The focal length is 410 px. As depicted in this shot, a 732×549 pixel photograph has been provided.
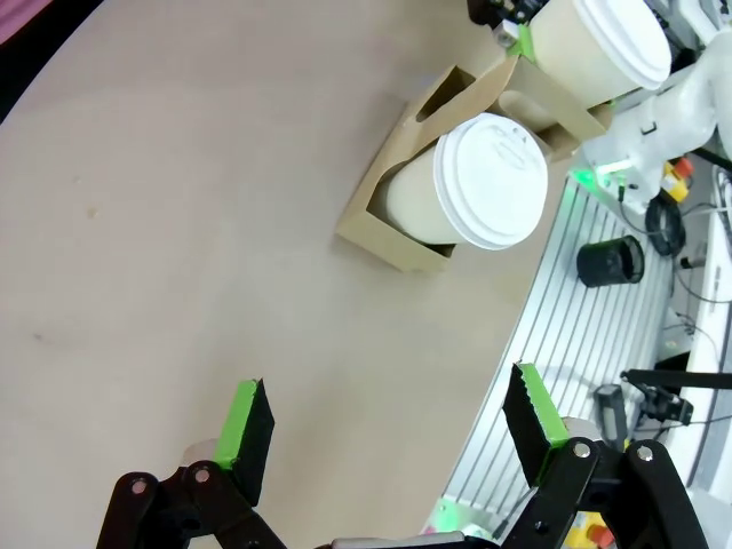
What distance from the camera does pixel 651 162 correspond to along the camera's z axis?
2.014 ft

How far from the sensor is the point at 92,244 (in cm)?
32.6

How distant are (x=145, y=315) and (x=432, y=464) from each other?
32.3 centimetres

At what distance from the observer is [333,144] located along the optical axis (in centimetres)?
40.7

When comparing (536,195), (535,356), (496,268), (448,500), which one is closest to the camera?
(536,195)

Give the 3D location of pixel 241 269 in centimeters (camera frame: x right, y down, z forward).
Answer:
(-11.3, -1.0, 36.8)

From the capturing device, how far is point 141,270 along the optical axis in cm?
33.9

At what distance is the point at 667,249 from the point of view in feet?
2.498

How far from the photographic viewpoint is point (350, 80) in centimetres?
42.1

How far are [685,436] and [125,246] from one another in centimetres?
97.9

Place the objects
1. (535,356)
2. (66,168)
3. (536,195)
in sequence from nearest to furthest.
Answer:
(536,195) < (66,168) < (535,356)

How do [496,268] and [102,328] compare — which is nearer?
[102,328]

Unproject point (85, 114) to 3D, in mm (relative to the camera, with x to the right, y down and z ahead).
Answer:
(-285, -168, 329)

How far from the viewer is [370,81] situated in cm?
42.8

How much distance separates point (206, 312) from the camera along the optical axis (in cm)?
35.4

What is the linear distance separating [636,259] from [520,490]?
0.438 meters

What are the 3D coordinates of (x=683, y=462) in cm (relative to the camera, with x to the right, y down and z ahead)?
(65.8, 37.7, 61.6)

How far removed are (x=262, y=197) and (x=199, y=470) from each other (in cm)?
32.0

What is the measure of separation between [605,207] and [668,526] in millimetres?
786

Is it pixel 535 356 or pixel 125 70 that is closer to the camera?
pixel 125 70

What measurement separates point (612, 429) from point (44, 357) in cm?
86.1

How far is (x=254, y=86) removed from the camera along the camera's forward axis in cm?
38.8

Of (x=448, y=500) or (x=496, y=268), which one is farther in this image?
(x=448, y=500)
